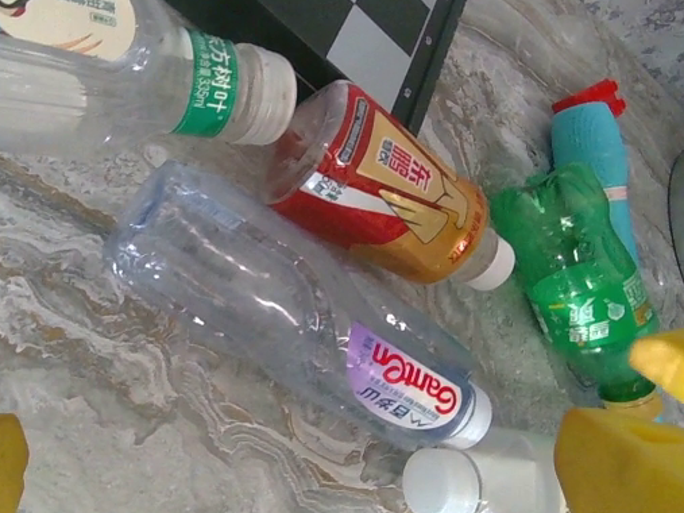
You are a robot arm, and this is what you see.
Which is it in the photo: is the white cap at column 440, row 477 up or down from the purple label at column 398, row 389?
(A) up (B) down
Answer:
B
Left or right: which lateral move takes the gripper away from the green label at column 207, row 116?
(A) right (B) left
Answer:
A
Relative to the purple label at column 398, row 389, how far left/right, up/down and forward/back is the green bottle at column 578, row 276, using the camera's directions?
(A) 122 mm to the left, then 37 mm up, then 93 mm forward (B) 122 mm to the left, then 37 mm down, then 93 mm forward (C) 122 mm to the right, then 37 mm down, then 93 mm forward (D) 122 mm to the right, then 37 mm up, then 93 mm forward
Answer:
D
which direction does the green bottle need to be dragged to reach the white cap at column 440, row 477, right or left?
(A) left (B) right
Answer:
A
